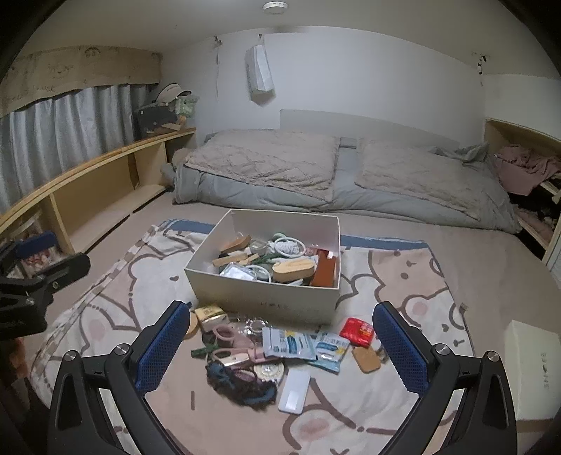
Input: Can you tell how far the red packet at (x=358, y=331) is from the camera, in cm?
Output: Approx. 38.2cm
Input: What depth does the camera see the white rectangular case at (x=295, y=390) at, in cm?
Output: Approx. 29.0cm
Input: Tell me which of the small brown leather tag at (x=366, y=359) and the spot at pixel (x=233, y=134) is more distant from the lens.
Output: The spot at pixel (x=233, y=134)
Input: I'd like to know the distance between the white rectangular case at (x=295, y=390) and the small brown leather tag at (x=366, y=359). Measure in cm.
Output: Approx. 14.2cm
